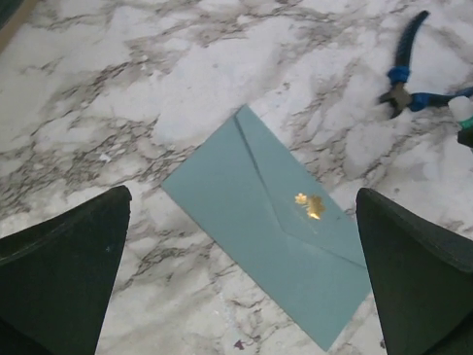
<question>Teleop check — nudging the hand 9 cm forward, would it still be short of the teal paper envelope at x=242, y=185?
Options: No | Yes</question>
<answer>Yes</answer>
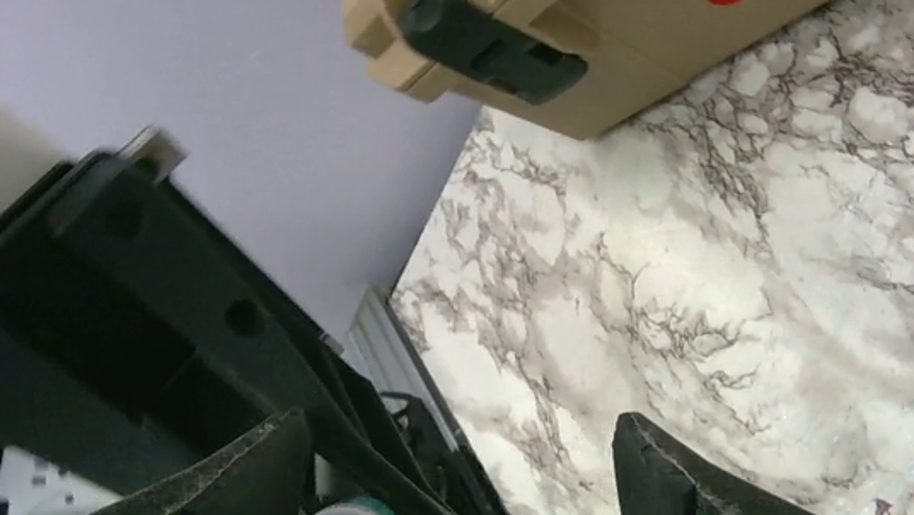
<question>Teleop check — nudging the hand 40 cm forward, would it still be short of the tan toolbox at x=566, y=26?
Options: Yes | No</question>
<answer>No</answer>
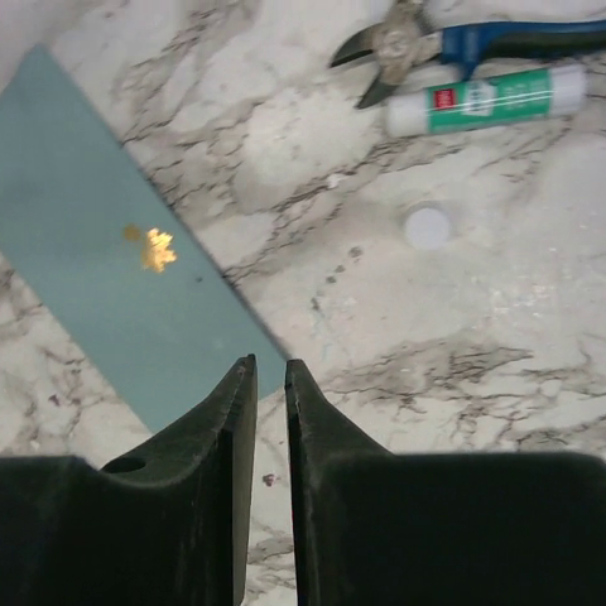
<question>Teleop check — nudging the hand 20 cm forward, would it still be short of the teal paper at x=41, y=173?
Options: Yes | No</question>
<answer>No</answer>
